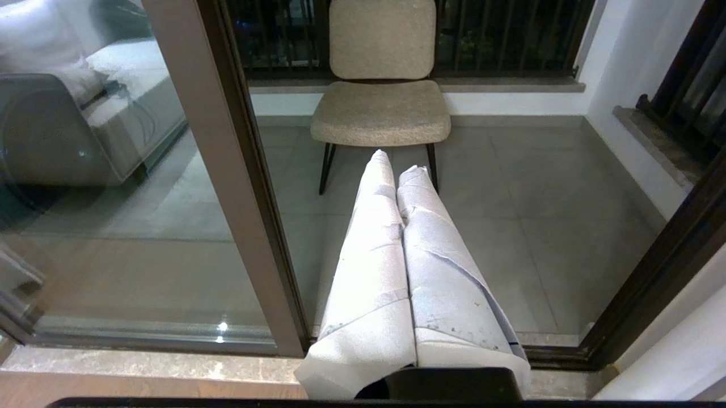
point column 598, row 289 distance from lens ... 1.39 meters
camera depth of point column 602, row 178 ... 1.82 meters
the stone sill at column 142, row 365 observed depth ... 1.20 meters
